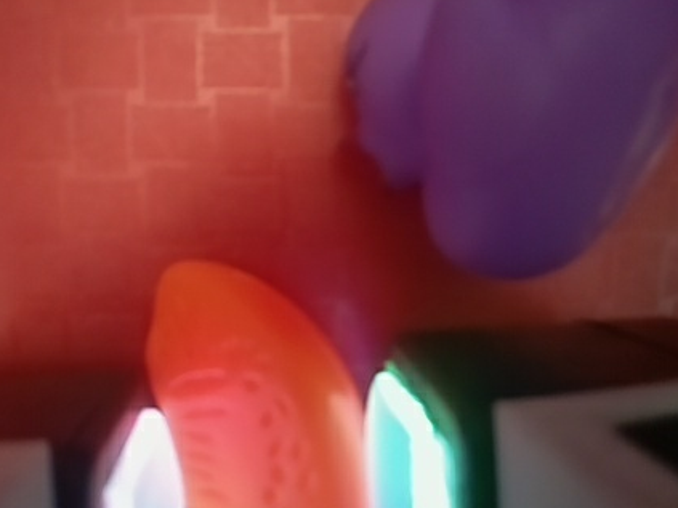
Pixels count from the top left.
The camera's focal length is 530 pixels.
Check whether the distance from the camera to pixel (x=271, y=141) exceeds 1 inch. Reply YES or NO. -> YES
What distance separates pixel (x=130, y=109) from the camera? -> It's 2.3 inches away.
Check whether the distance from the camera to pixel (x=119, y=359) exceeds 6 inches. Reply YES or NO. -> NO
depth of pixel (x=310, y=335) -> The camera is 2.3 inches from pixel (x=310, y=335).
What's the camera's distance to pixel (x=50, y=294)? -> 2.4 inches, roughly.
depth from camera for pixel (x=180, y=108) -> The camera is 2.3 inches from pixel (x=180, y=108).
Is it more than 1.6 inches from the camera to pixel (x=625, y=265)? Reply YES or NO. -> YES
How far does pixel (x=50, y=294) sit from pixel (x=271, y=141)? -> About 1.3 inches, straight-line.
